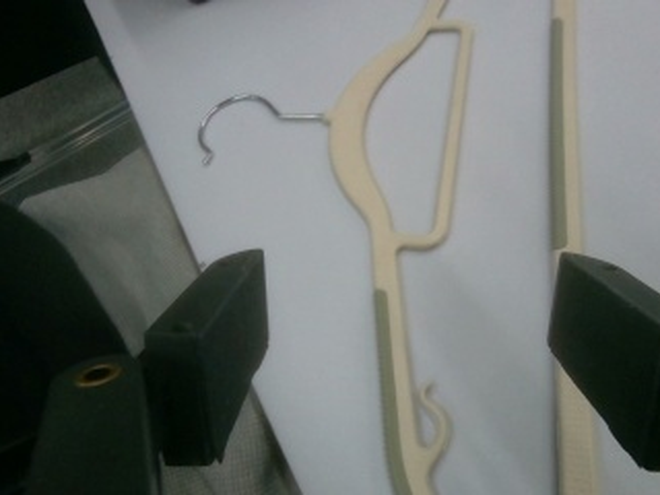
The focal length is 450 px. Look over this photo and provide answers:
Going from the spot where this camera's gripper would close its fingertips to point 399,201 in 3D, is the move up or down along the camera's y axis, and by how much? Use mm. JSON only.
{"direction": "up", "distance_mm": 30}

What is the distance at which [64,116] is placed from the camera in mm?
1383

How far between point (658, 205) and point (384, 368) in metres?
0.142

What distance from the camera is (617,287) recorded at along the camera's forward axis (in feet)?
0.255

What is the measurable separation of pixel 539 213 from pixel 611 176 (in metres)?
0.039

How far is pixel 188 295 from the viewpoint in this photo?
3.25 inches

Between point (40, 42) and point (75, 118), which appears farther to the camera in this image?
point (75, 118)

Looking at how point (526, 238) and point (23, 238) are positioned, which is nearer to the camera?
point (526, 238)

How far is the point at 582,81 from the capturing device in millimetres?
227

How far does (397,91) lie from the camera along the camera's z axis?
25.4 centimetres

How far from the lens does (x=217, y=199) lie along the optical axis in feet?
0.815

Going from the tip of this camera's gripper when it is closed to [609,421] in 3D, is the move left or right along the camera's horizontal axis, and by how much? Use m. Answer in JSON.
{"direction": "right", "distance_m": 0.032}

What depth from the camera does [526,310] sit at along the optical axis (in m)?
0.180

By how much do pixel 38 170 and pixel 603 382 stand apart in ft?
4.967

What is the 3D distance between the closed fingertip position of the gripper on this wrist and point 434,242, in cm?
9.6

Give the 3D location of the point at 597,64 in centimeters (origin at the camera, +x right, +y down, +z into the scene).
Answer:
(14.5, -9.9, 23.0)

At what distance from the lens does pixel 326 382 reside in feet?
0.614

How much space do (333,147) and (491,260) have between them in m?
0.105

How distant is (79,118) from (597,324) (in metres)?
1.548

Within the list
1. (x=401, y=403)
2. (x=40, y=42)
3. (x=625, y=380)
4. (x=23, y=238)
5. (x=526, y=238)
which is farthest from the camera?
(x=40, y=42)

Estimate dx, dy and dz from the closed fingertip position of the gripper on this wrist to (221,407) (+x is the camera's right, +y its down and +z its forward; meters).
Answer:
(-0.037, 0.020, -0.035)

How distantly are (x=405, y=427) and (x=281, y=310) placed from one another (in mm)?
76

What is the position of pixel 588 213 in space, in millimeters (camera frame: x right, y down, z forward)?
(117, -15, 193)

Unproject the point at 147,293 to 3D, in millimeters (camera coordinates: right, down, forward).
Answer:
(-113, 29, 291)

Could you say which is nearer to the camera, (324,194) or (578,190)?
(578,190)

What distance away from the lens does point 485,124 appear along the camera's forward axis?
0.229 meters

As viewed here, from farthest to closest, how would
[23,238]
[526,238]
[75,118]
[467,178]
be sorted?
[75,118] → [23,238] → [467,178] → [526,238]
